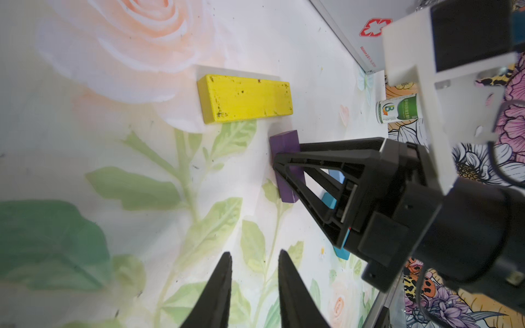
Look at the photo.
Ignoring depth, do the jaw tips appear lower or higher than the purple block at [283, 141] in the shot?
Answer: lower
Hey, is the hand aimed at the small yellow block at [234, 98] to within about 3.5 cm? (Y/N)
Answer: N
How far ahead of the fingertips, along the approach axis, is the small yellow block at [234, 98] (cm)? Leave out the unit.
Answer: 7.4
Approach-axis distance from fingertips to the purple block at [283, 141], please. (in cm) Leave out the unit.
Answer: 9.4
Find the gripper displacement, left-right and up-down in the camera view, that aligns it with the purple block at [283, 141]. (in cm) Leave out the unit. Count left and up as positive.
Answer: (-2.4, +2.6)
